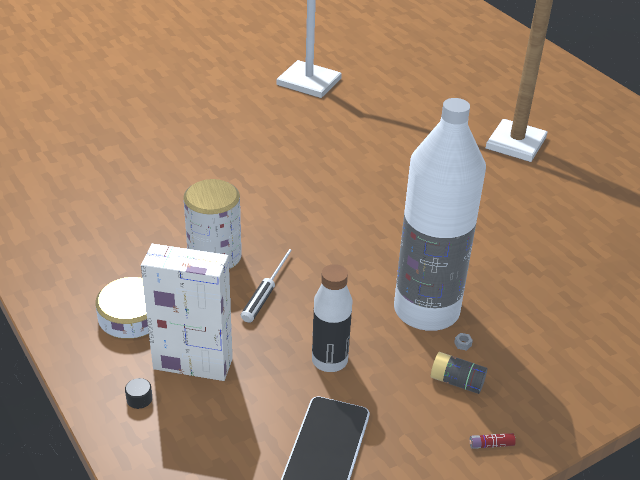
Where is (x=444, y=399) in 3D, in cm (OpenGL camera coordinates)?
(14.9, -19.0, -112.4)

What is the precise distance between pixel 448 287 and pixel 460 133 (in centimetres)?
21.2

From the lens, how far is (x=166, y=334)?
1101 mm

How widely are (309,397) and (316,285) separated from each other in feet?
0.646

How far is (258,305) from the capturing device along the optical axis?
1216 millimetres

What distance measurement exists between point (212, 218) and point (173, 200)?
0.205m

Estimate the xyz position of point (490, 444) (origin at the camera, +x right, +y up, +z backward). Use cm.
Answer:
(19.3, -23.1, -106.3)

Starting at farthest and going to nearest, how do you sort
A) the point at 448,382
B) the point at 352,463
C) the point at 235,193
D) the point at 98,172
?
the point at 98,172 → the point at 235,193 → the point at 448,382 → the point at 352,463

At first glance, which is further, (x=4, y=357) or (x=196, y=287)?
(x=4, y=357)

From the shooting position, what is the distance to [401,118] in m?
1.599

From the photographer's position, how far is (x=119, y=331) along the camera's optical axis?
117.1 cm

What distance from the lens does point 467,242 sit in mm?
1135

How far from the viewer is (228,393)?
1121mm

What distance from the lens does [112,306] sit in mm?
1177

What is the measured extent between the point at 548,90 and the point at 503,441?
821 millimetres

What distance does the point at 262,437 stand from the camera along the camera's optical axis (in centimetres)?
107.2

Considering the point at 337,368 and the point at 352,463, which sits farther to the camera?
the point at 337,368
